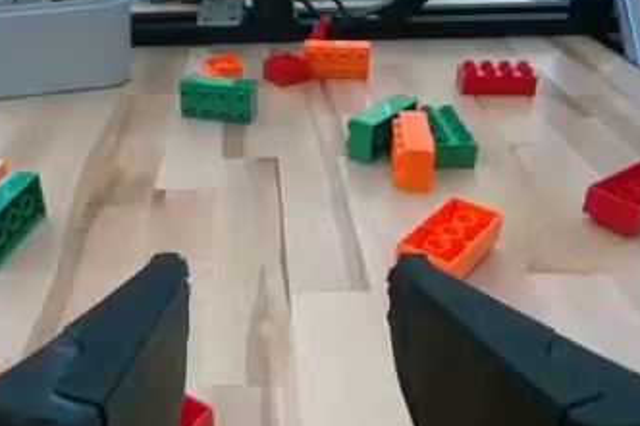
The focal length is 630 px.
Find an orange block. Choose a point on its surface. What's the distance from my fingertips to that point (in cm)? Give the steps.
Where the fingertips would meet: pixel (290, 279), depth ≈ 11.0 cm
Orange block: pixel (455, 234), depth ≈ 34.0 cm
Forward = object depth - fingertip depth = 34.0 - 11.0 = 23.0 cm
Right of the fingertips ≈ 11.1 cm
Down from the fingertips ≈ 1.6 cm
Total distance = √(forward² + right² + down²) = √(23.0² + 11.1² + 1.6²) = 25.6 cm
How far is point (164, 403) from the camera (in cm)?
8.3
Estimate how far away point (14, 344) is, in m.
0.309
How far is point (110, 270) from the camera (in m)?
0.358
